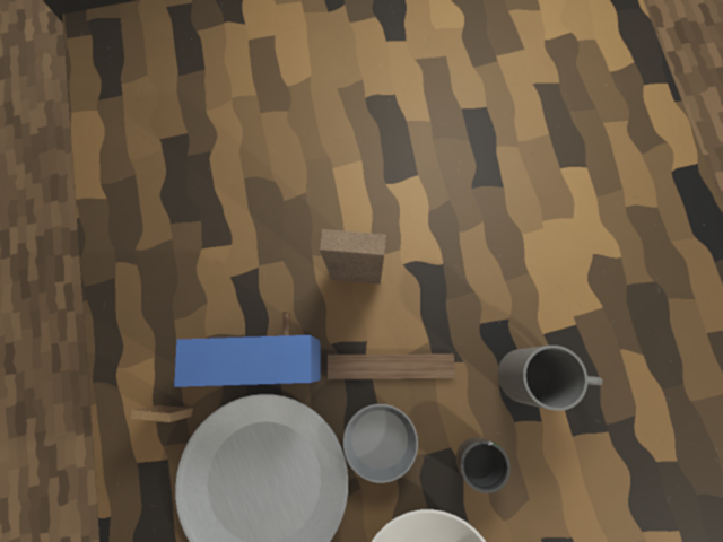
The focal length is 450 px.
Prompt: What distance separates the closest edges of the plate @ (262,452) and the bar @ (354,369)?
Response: roughly 4.6 cm

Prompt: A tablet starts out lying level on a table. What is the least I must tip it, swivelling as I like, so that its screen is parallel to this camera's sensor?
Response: roughly 12°

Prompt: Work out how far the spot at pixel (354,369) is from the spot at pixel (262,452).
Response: roughly 16.8 cm

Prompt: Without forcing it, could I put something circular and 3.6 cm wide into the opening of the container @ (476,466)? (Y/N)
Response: Y

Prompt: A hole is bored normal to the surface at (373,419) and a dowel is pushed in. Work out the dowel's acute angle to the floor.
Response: roughly 90°

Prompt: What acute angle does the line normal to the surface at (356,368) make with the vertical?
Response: roughly 0°

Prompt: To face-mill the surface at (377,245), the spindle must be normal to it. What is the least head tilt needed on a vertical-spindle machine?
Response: roughly 0°

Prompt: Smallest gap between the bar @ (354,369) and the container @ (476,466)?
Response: roughly 8.1 cm

